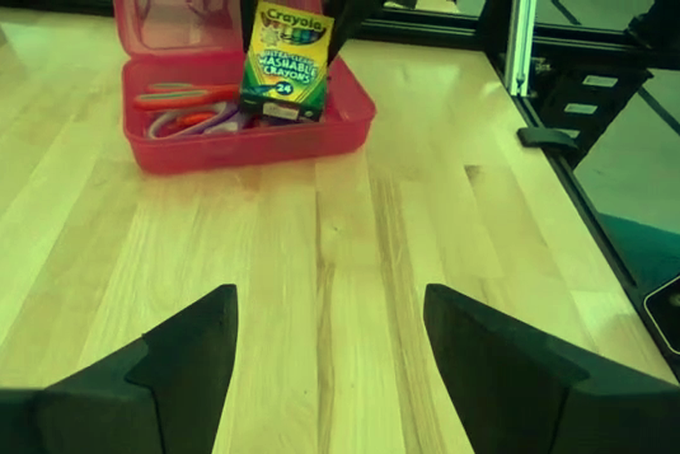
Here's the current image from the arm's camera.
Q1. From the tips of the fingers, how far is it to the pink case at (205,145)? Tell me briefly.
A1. Measured at the fingertips, my distance to the pink case at (205,145) is 25.1 cm.

